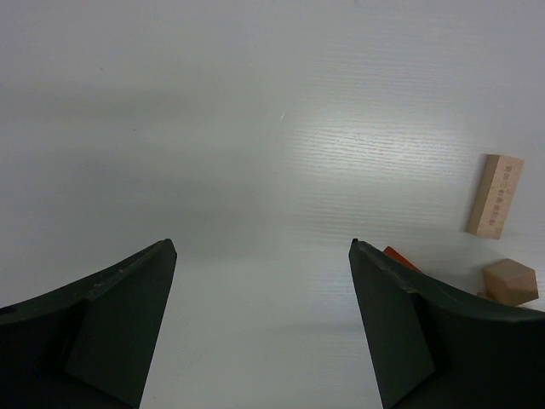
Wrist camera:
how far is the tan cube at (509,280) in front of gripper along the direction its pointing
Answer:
55 millimetres
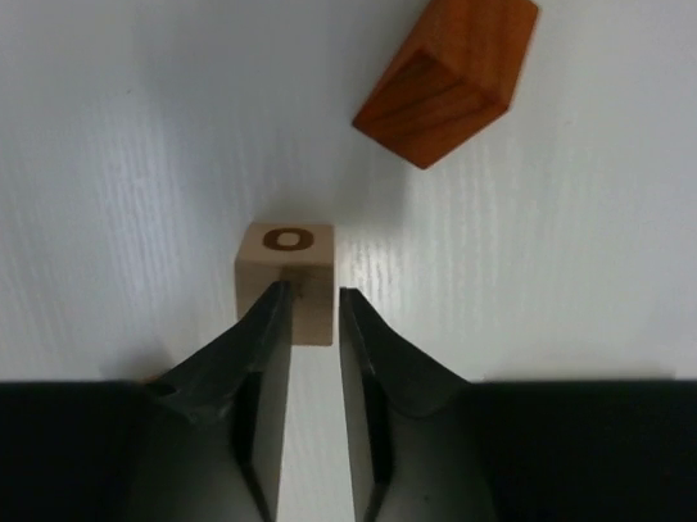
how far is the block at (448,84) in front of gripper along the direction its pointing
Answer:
31 millimetres
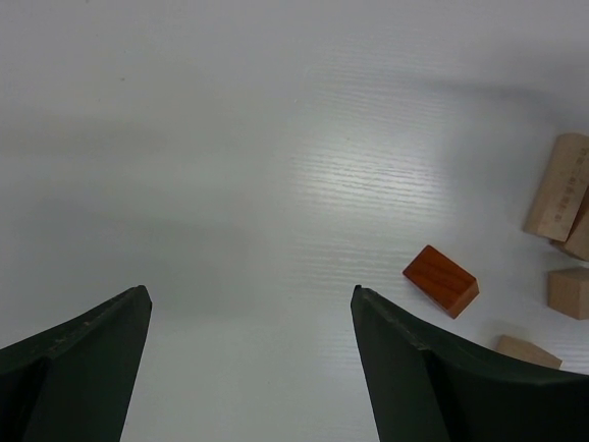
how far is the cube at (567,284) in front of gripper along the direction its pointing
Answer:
82 millimetres
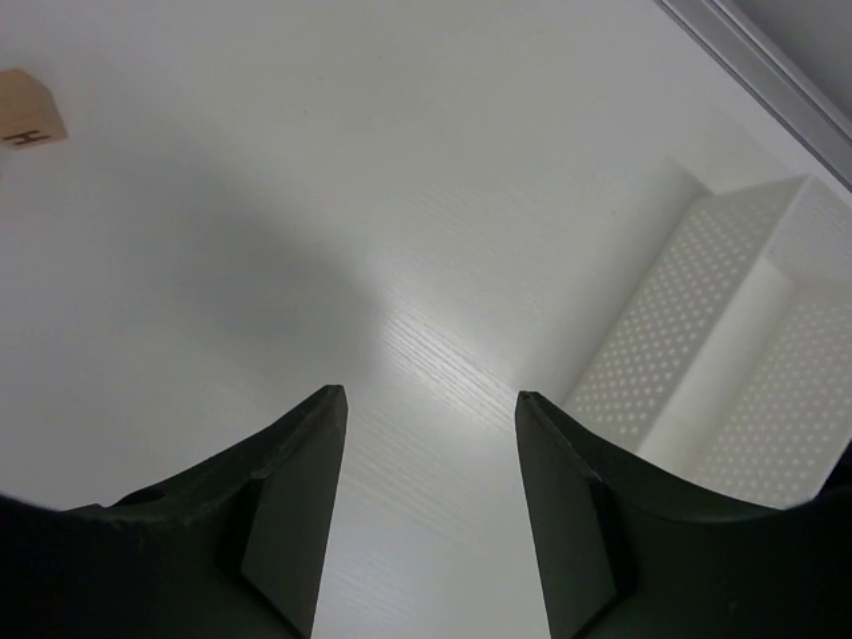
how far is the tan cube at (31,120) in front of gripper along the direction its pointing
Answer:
189 millimetres
